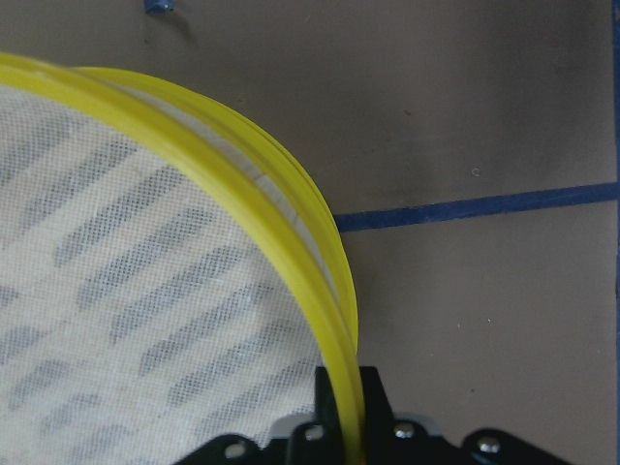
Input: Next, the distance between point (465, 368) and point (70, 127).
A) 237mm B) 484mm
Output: A
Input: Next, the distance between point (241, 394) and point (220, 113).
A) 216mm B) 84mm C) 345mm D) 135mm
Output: D
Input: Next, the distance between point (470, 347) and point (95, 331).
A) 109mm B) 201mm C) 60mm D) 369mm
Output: B
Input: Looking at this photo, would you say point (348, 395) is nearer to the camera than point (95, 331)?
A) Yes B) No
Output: A
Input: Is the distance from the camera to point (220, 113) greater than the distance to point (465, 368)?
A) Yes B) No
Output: B
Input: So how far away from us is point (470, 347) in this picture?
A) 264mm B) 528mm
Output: A
